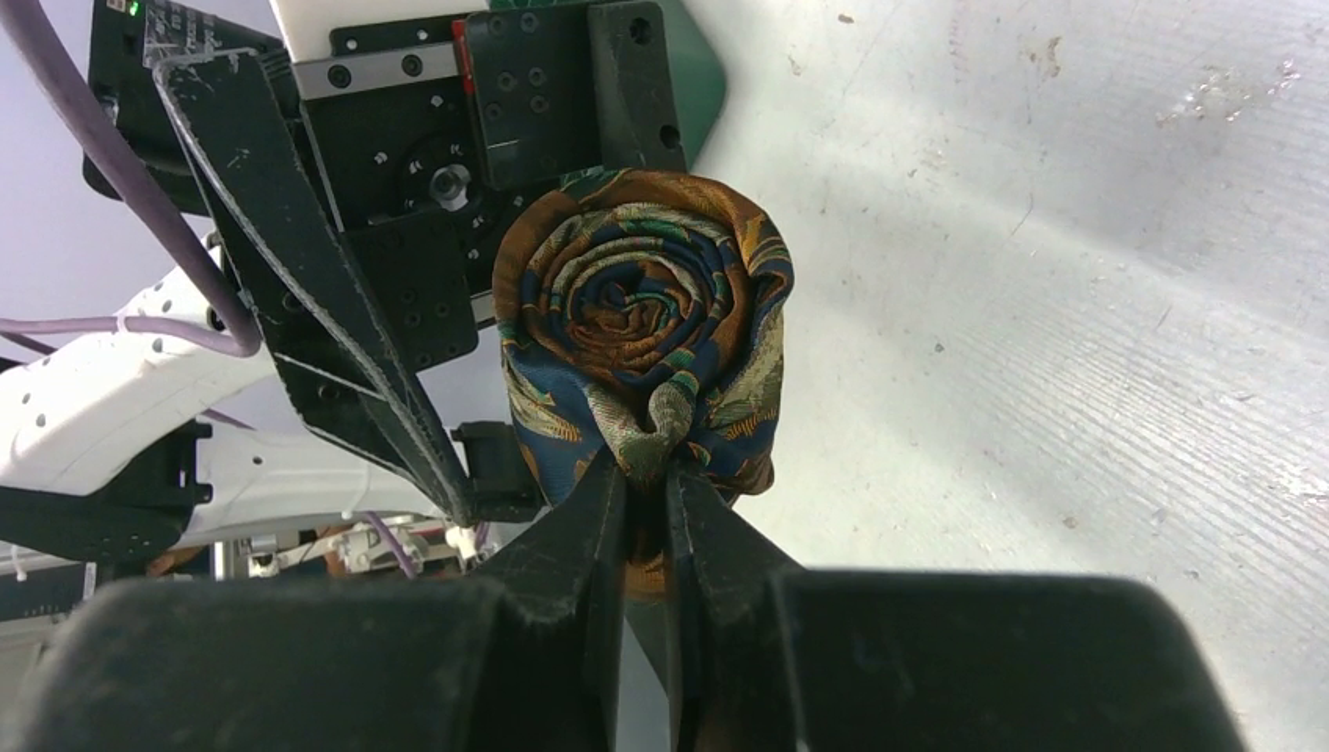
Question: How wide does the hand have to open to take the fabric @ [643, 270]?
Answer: ~62 mm

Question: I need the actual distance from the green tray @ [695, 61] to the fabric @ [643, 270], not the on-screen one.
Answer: ~336 mm

